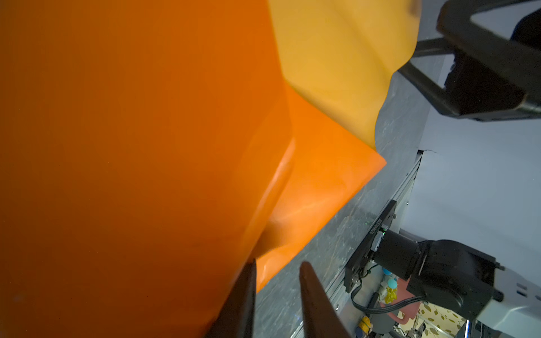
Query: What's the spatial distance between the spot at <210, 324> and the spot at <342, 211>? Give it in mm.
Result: 157 mm
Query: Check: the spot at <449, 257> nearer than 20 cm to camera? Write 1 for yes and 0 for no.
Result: 0
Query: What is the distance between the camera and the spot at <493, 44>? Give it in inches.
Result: 4.1 in
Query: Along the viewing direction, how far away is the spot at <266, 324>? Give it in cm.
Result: 15.4 cm
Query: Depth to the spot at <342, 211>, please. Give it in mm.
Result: 201 mm
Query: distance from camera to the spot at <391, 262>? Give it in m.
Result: 0.313 m
